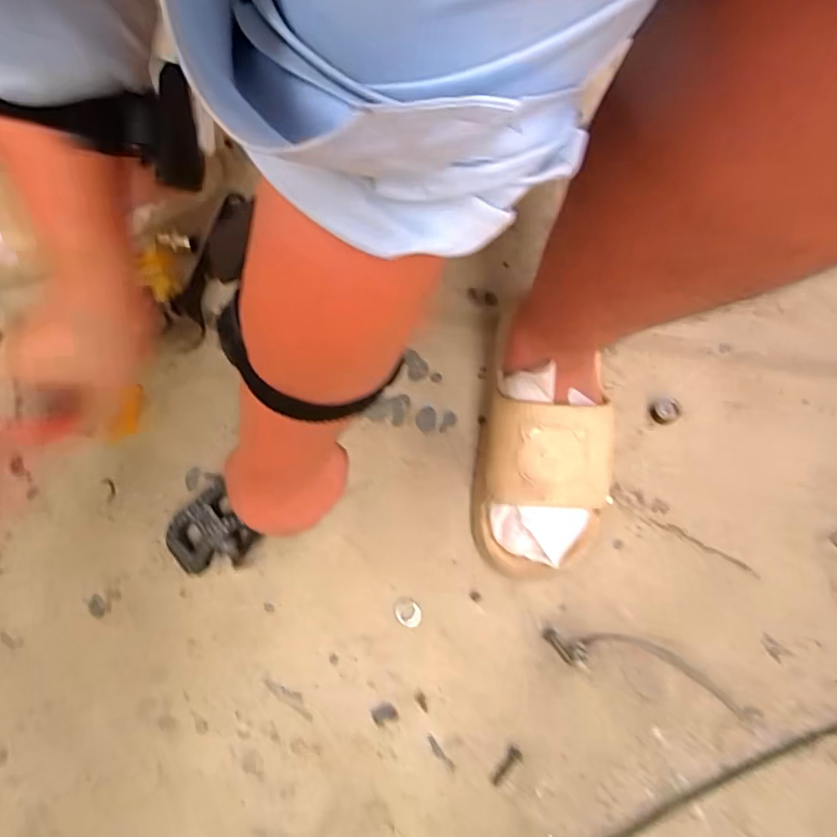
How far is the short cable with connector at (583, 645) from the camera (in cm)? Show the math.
Endpoints: (552, 648), (754, 711)
Real size ≈ 18.0 cm
Apparent size = √((754 − 552)² + (711 − 648)²) = 212 px
Focal length ≈ 550 px
Distance from the camera = focal length × real size / apparent size = 550 × 18.0 / 212 = 46.7 cm
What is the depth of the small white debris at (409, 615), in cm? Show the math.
Endpoints: (409, 599), (409, 629)
Real size ≈ 2.7 cm
Apparent size = 629 − 599 = 30 px
Distance from the camera = focal length × real size / apparent size = 550 × 2.7 / 30 = 49.5 cm
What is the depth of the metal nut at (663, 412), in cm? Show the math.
Endpoints: (647, 410), (682, 410)
Real size ≈ 3.4 cm
Apparent size = 682 − 647 = 35 px
Distance from the camera = focal length × real size / apparent size = 550 × 3.4 / 35 = 53.4 cm
